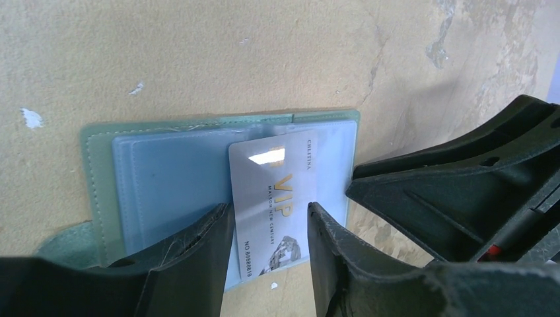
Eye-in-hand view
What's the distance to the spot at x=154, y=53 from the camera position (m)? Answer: I'd estimate 0.117 m.
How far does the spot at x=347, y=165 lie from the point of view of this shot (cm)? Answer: Roughly 20.1 cm from the viewpoint.
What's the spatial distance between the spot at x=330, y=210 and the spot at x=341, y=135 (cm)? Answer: roughly 5.3 cm
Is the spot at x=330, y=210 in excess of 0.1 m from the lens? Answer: yes
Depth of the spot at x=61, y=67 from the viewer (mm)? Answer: Somewhere near 102 mm.
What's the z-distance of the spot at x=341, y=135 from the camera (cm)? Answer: Around 18.9 cm.
